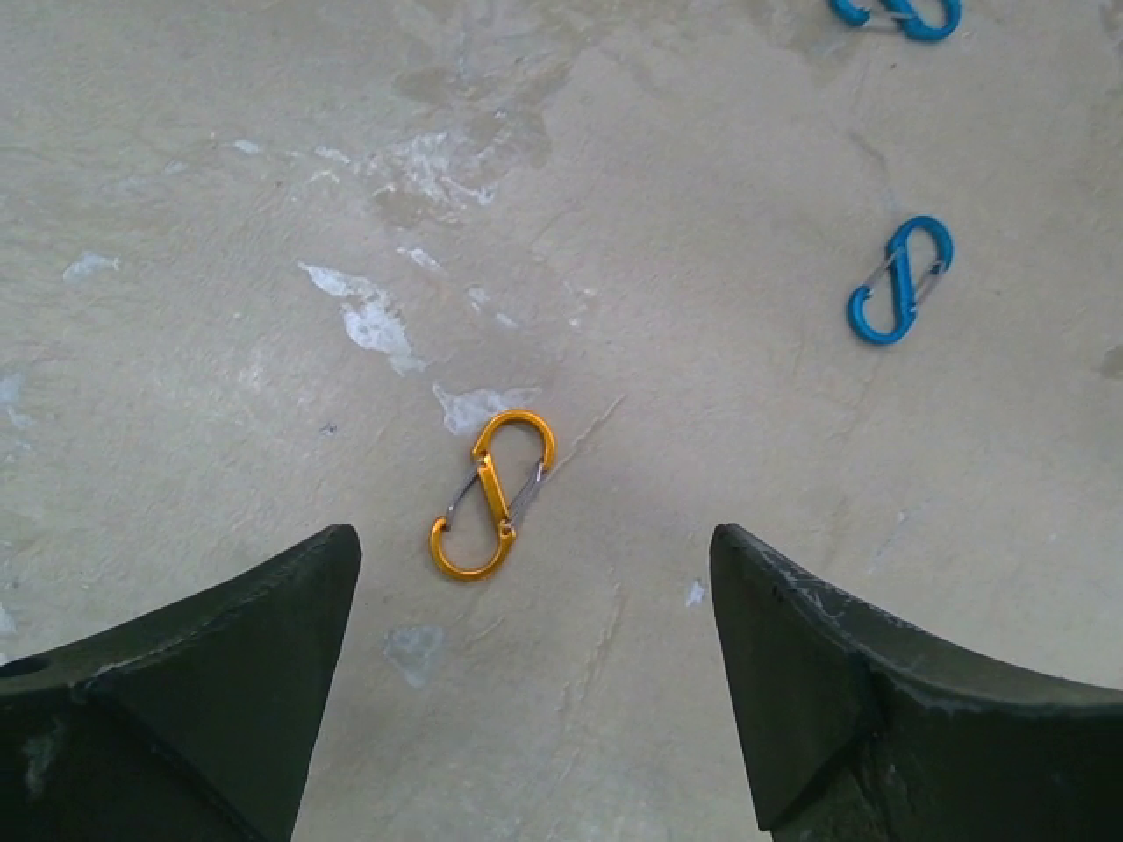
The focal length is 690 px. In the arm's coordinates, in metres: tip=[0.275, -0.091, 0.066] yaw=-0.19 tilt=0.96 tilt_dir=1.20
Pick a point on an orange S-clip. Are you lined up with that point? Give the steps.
Orange S-clip: pixel (504, 516)
Where the gripper would land if lowered straight down: (499, 531)
Offset right in the image ≈ 0.002 m
Offset up in the image ≈ 0.004 m
Image right, in the arm's axes = (cos(yaw), sin(yaw)) = (cos(-0.19), sin(-0.19)) = (0.982, -0.189)
Image up, in the arm's axes = (-sin(yaw), cos(yaw)) = (0.189, 0.982)
Move = offset right · image right + offset up · image up = 0.002 · (0.982, -0.189) + 0.004 · (0.189, 0.982) = (0.003, 0.004) m
Target = tip + move = (0.275, -0.091) + (0.003, 0.004) = (0.278, -0.087) m
Length of the move = √(0.003² + 0.004²) = 0.005 m
Lined up (within 0.02 m)? 0.005 < 0.02, so yes
